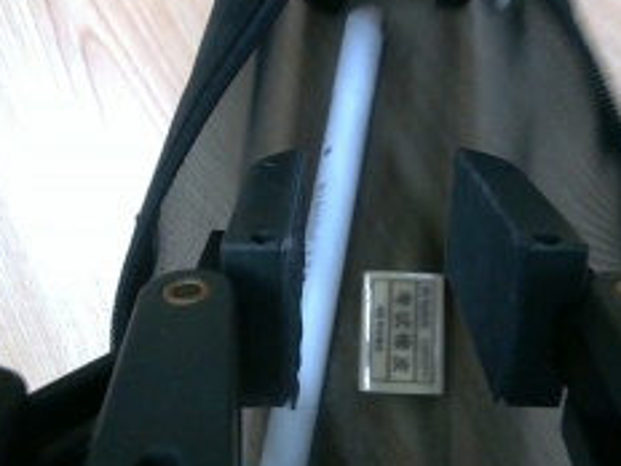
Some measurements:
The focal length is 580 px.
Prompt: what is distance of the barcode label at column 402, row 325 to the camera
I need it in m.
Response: 0.168 m

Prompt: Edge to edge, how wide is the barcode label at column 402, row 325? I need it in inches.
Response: 0.9 in

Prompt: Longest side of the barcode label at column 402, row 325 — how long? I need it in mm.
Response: 33 mm

